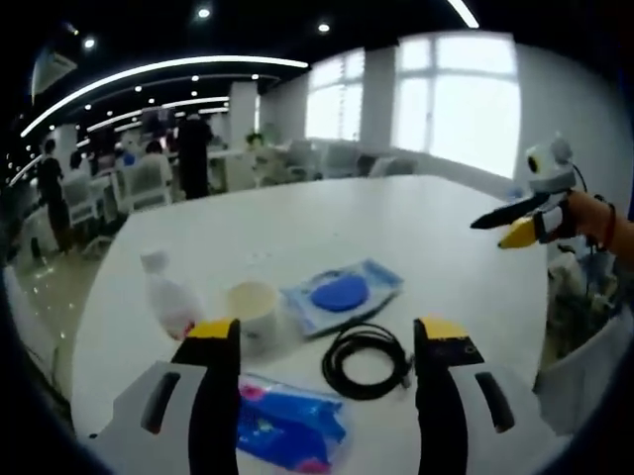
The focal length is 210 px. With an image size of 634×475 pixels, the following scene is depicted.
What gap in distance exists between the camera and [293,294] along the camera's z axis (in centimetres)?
34.1

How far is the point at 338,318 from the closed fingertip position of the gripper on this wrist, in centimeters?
20.5

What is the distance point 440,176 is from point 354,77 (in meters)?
2.203

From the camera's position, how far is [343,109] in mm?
3221

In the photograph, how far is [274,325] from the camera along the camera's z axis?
248 millimetres

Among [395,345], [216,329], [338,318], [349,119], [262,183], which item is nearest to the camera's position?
[216,329]

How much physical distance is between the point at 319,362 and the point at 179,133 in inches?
100.14

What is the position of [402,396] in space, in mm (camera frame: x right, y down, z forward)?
(97, 205, 189)

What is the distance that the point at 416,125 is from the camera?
2.258 meters

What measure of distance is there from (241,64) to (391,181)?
466.5cm

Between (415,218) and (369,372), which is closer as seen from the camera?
(369,372)

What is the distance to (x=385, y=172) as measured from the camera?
57.50 inches

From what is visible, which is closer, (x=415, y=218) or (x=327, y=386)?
(x=327, y=386)

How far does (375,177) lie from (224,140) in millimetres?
5342

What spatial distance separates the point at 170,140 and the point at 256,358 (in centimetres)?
328.7

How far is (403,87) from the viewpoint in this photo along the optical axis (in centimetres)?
218.9

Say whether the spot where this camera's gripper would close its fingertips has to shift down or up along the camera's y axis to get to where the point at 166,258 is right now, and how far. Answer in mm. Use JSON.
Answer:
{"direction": "up", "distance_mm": 24}

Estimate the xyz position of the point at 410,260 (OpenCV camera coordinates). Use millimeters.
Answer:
(206, 69, 475)

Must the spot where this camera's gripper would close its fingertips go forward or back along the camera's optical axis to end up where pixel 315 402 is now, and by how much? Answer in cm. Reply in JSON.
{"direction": "forward", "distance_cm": 5.4}

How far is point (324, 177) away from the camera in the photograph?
8.230ft

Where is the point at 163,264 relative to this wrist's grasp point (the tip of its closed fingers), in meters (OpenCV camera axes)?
(-0.154, -0.019, 0.034)

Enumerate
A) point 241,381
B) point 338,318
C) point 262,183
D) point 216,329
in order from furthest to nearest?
point 262,183 → point 338,318 → point 241,381 → point 216,329

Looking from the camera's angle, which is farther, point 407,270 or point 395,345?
point 407,270

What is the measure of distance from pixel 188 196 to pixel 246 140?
152.8 centimetres

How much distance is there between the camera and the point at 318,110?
3768mm

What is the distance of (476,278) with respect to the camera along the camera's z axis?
0.406 metres

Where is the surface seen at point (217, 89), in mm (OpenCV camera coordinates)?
(-3123, -4137, 4475)
